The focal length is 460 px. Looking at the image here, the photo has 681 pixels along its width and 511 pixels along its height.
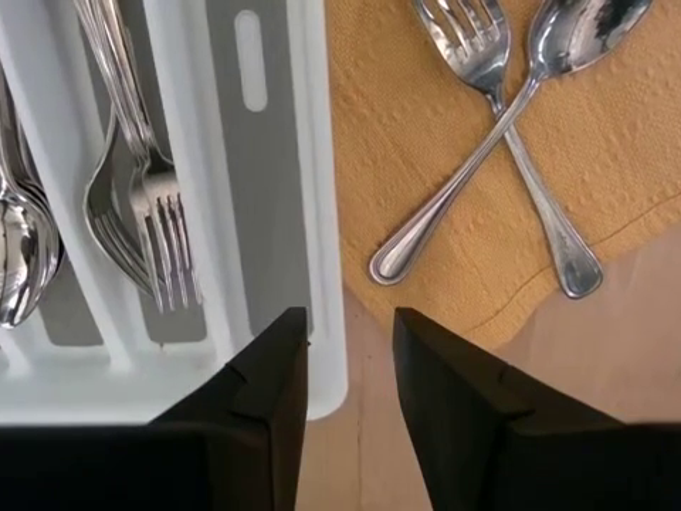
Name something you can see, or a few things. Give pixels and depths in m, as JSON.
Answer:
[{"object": "cloth", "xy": [423, 135], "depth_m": 0.219}]

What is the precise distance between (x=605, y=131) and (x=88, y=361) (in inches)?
11.52

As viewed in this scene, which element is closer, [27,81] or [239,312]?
[27,81]

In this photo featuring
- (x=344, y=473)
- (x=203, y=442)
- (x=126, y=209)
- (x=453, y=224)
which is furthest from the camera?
(x=344, y=473)

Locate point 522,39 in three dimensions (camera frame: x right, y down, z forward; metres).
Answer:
(0.079, -0.094, 0.205)

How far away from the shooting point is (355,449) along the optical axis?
0.291 metres

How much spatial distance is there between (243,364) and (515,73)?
0.627ft

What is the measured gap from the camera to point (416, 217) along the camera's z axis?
0.232m

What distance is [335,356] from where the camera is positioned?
0.215m

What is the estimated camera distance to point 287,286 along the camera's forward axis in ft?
0.805

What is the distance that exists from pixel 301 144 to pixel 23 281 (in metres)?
0.146

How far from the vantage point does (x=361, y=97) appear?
0.213m

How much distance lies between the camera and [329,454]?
293mm

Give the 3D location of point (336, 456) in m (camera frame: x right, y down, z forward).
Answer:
(-0.003, 0.127, 0.293)

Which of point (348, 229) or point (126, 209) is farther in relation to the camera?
point (348, 229)

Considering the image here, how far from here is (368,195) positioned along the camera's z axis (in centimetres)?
22.9

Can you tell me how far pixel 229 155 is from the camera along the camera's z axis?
8.63 inches

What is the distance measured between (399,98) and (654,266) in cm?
16.0
